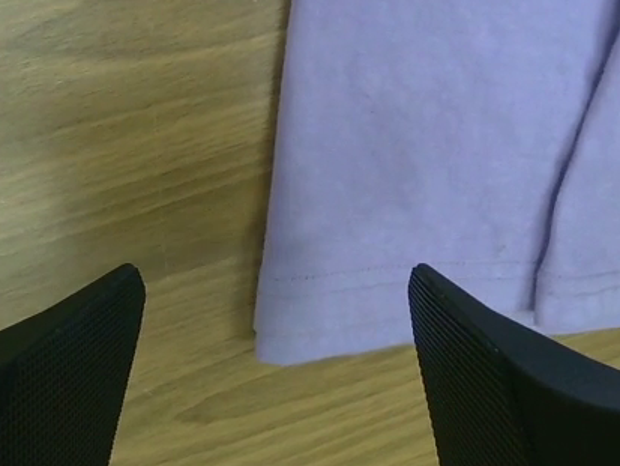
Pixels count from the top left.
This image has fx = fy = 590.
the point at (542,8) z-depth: 191 millimeters.
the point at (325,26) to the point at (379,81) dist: 25 millimeters.
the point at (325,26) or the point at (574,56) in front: The point at (325,26).
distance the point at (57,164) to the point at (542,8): 162 millimeters.
